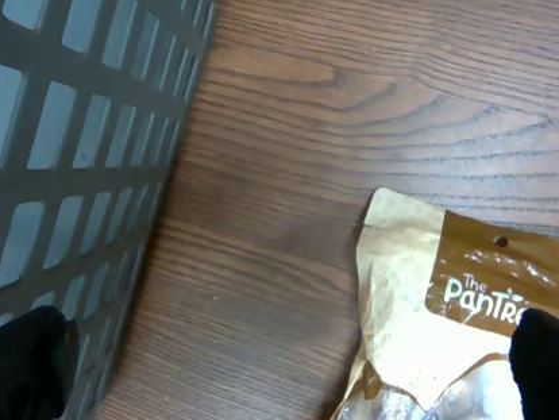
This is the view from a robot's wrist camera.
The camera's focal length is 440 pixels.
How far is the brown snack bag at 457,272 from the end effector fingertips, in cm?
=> The brown snack bag at 457,272 is 18 cm away.
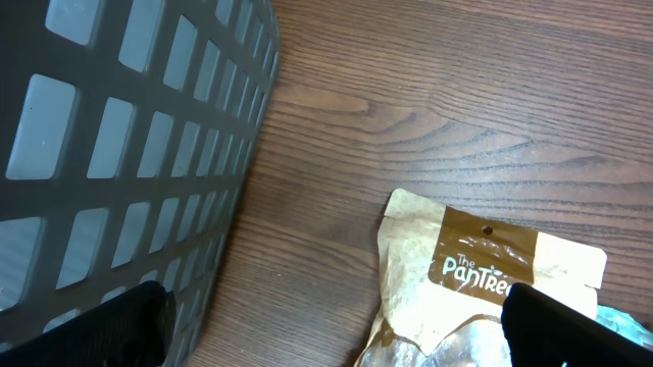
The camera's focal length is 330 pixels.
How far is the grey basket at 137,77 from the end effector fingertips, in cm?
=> The grey basket at 137,77 is 10 cm away.
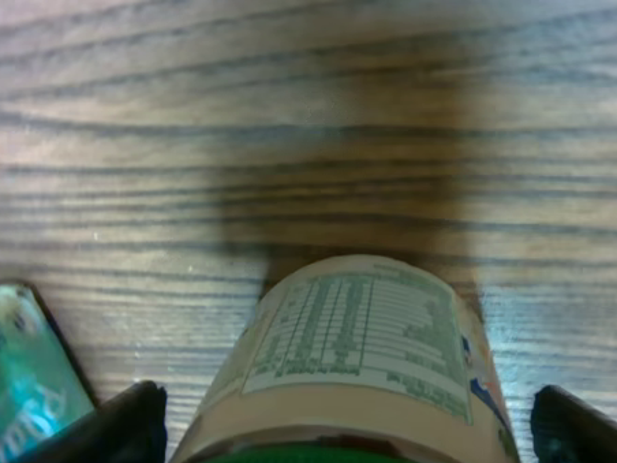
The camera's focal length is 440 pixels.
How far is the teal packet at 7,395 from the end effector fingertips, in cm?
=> The teal packet at 7,395 is 10 cm away.
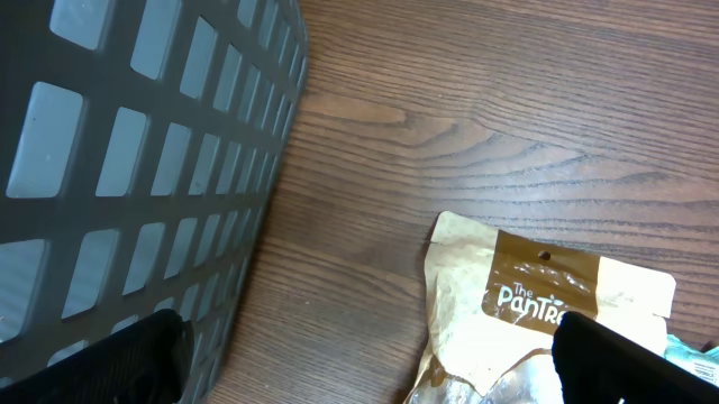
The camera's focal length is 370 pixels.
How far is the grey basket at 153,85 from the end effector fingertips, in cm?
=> The grey basket at 153,85 is 10 cm away.
